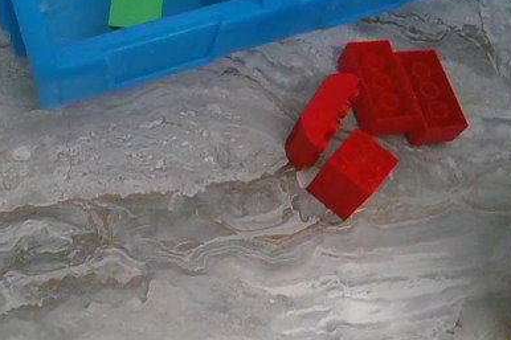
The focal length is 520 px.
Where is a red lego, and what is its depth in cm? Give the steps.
Location: (318, 122)
Opposite edges: (292, 165), (347, 74)
Size in the image = sqrt((347 - 292)^2 + (165 - 74)^2) = 106 px
Actual size: about 6.7 cm
Depth = focal length * actual size / size in the image = 520 * 6.7 / 106 = 32.9 cm
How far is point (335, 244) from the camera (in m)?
0.319
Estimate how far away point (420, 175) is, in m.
0.347
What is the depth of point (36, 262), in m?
0.288
